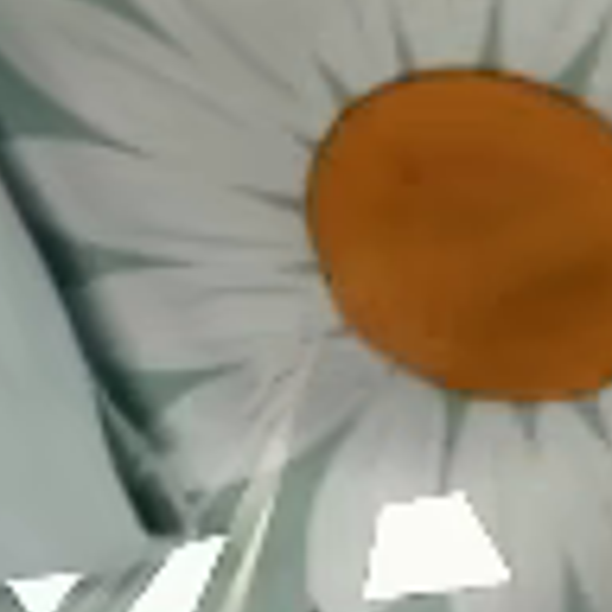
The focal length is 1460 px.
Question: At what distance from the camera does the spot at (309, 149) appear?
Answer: 15.4 cm or so.

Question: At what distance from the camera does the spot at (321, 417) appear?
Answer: 17.3 cm or so.

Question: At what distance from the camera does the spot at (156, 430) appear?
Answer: 18.6 cm or so.

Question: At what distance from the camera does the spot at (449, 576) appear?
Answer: 17.8 cm or so.

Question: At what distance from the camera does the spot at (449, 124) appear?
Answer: 14.6 cm or so.

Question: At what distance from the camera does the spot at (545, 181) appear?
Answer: 14.5 cm or so.

